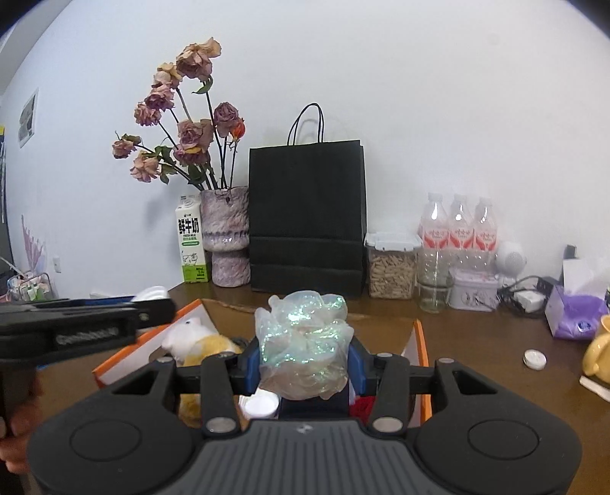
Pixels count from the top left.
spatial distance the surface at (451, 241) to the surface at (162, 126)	877 mm
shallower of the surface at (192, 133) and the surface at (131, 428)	the surface at (131, 428)
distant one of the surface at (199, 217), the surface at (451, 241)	the surface at (199, 217)
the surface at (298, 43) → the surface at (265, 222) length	487 mm
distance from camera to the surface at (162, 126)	720 mm
